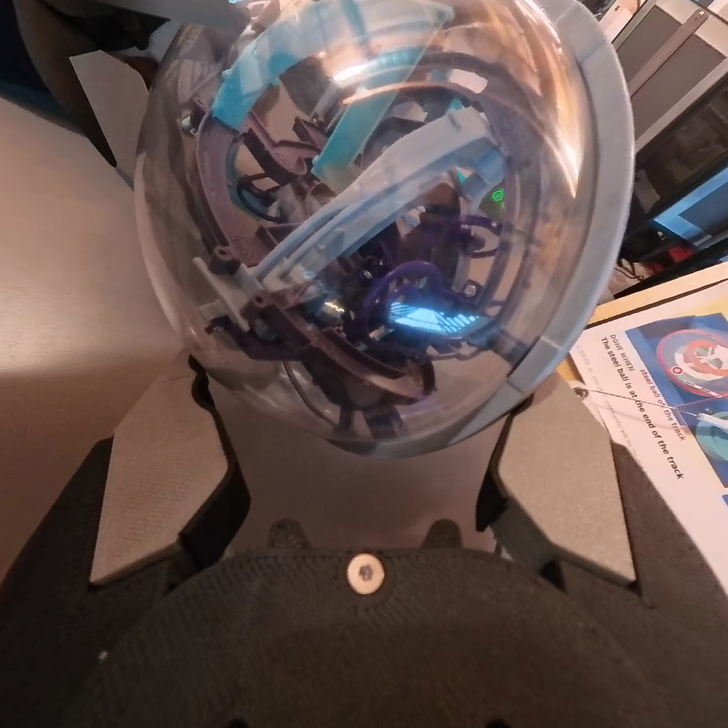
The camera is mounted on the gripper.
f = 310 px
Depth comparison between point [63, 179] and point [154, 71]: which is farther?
Point [63, 179].
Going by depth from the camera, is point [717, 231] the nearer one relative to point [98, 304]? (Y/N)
N.
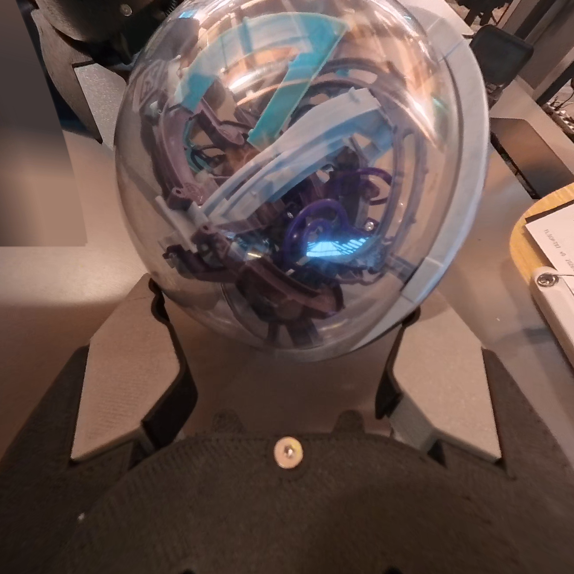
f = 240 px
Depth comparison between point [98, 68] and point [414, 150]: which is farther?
Point [98, 68].
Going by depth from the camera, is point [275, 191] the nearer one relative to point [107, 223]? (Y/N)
Y.
